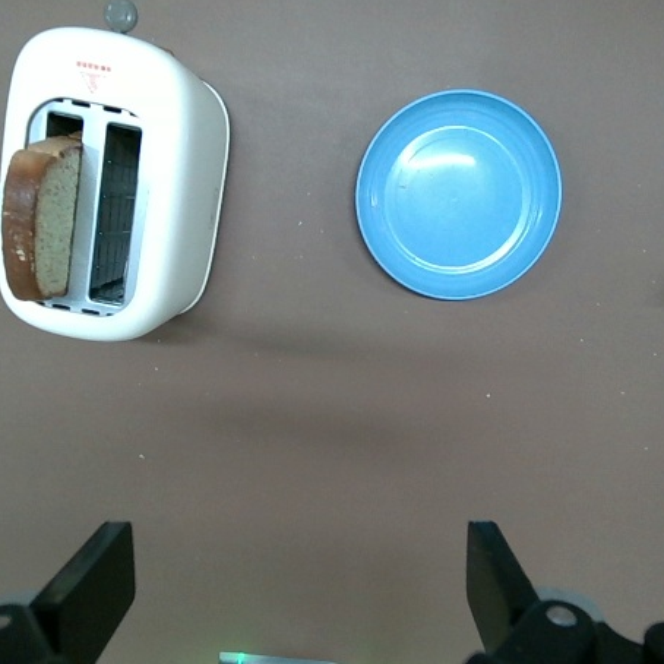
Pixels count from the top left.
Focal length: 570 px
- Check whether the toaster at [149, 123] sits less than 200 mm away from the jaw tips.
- no
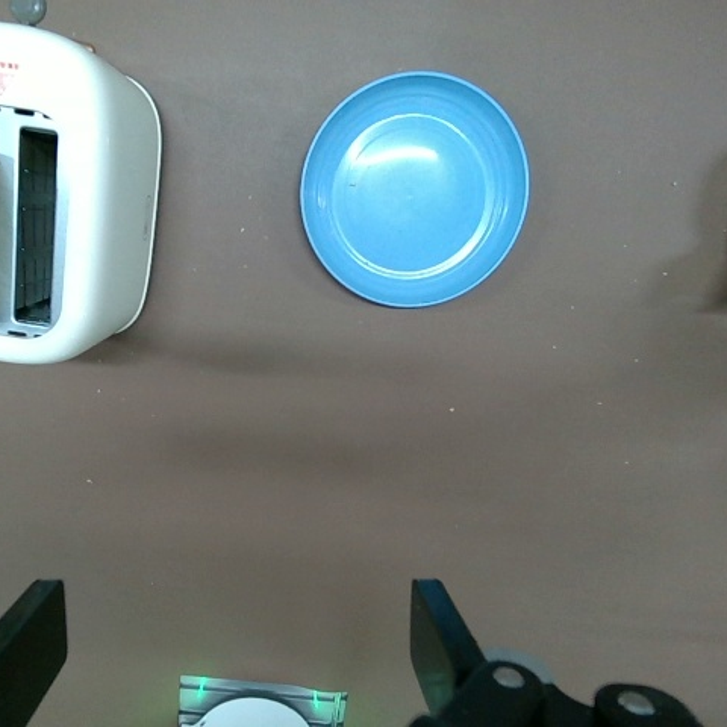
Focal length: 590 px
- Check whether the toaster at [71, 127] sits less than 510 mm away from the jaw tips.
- yes
